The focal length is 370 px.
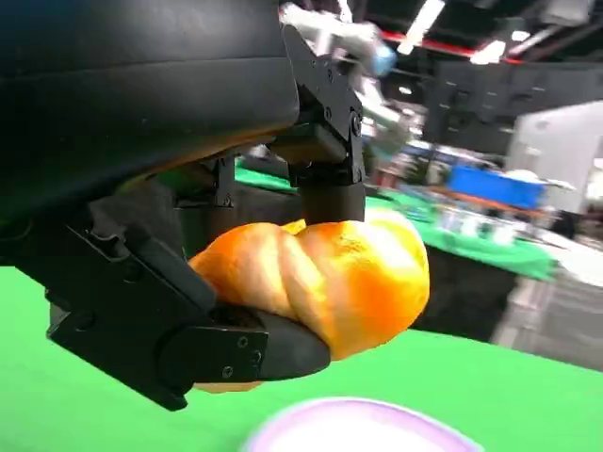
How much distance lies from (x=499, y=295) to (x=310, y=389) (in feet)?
2.507

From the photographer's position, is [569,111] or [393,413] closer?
[393,413]

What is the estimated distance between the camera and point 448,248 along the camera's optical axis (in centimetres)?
92.2

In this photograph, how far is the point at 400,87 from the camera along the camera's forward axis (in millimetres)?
4237

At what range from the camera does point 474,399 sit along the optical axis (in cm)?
37.7

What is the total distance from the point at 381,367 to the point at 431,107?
229.9 centimetres

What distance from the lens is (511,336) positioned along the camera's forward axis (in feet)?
3.133

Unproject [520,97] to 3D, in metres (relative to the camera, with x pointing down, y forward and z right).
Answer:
(-0.714, 2.007, 1.169)

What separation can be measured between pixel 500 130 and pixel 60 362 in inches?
91.31

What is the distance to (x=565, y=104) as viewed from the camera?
1872 millimetres

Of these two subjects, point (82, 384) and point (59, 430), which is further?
point (82, 384)

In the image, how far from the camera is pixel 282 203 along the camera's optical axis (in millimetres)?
913

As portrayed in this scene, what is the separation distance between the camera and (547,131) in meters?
1.360

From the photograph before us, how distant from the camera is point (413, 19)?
3785 mm

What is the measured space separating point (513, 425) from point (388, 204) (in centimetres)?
86.7

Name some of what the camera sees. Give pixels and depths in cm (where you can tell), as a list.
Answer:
- bread (330, 278)
- plate (358, 428): 28.0 cm

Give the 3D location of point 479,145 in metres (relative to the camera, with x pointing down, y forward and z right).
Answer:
(-0.492, 2.205, 1.030)

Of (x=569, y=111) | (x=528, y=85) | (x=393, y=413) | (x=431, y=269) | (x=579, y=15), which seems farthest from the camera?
(x=579, y=15)
